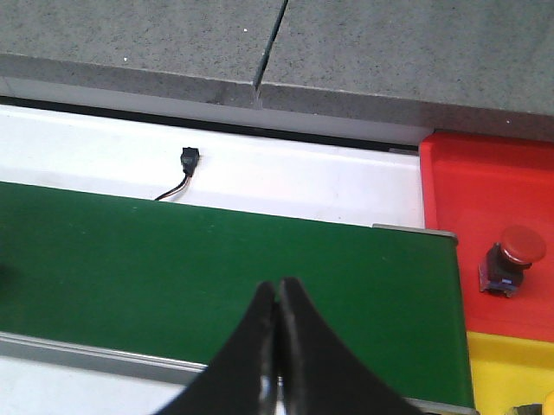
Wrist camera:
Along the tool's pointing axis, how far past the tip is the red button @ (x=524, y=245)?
242 millimeters more.
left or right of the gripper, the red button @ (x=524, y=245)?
The answer is right.
